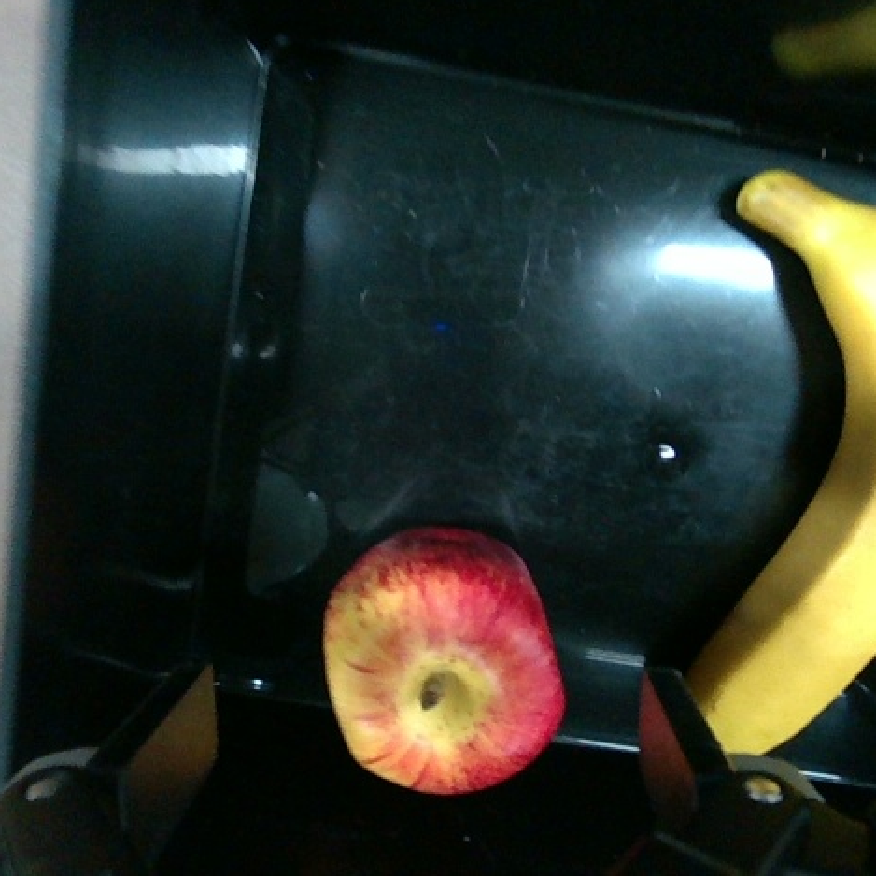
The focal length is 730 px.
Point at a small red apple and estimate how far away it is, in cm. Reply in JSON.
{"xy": [439, 662], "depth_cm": 18.7}
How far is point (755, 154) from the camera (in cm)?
23.0
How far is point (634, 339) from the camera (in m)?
0.240
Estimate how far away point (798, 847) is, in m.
0.095
